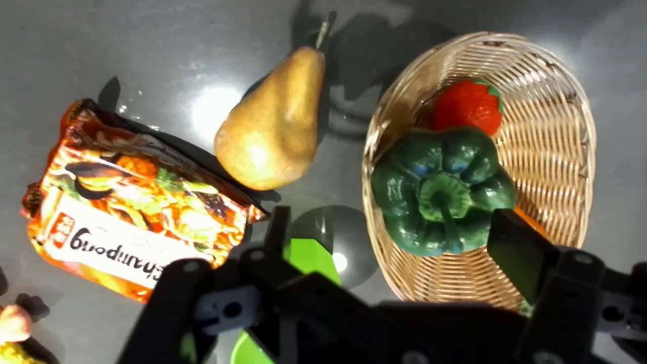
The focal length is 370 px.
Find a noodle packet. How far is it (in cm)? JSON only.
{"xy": [142, 202], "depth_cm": 27.5}
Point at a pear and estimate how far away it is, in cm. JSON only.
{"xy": [275, 124], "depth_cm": 23.5}
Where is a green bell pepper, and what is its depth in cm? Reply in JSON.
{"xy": [442, 189], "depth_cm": 20.6}
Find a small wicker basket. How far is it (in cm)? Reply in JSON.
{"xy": [561, 167], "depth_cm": 27.8}
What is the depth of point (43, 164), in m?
0.300
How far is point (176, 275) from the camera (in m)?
0.102
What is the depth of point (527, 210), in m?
0.312
